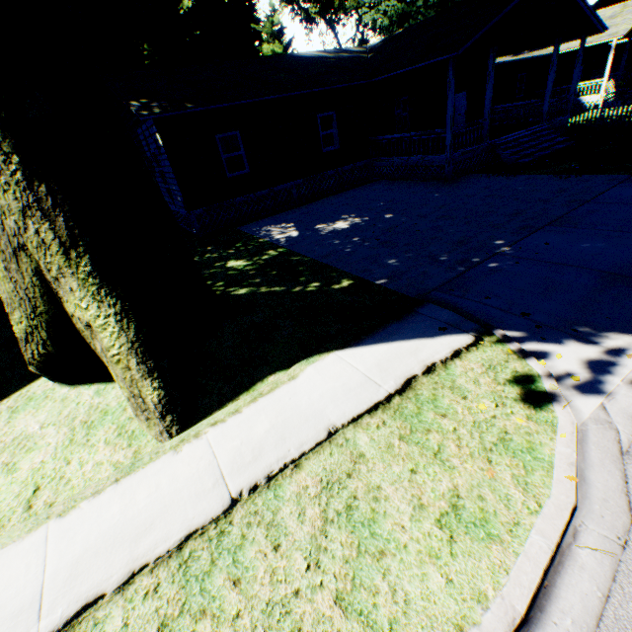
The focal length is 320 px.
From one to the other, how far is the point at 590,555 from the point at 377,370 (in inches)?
105

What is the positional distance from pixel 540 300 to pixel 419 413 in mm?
3275

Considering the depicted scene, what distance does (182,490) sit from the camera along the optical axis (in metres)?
3.52

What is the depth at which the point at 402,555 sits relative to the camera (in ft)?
8.64

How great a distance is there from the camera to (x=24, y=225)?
14.4 feet

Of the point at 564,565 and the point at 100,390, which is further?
the point at 100,390

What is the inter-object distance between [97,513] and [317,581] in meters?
2.57

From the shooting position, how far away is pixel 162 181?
49.5 ft

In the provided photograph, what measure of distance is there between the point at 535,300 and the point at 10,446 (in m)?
8.61

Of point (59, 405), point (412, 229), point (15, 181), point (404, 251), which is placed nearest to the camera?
point (15, 181)

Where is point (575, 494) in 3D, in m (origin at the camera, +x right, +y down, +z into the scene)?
(2.28, 1.57, 2.78)

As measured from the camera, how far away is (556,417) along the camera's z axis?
11.3ft

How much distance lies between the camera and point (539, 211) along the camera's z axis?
8.92 m

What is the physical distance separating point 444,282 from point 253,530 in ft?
18.0

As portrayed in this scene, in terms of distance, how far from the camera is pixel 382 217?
440 inches

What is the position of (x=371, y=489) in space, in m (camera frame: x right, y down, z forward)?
(0.55, 1.72, 3.14)

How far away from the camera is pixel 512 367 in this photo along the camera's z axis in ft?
13.6

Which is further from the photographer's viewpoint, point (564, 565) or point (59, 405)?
point (59, 405)

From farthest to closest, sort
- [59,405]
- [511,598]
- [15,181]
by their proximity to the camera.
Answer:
[59,405], [15,181], [511,598]

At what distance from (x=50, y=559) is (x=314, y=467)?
2742mm

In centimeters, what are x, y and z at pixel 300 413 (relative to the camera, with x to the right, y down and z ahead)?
(-20, 128, 414)

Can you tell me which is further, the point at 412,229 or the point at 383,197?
the point at 383,197

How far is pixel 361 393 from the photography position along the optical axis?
4234mm
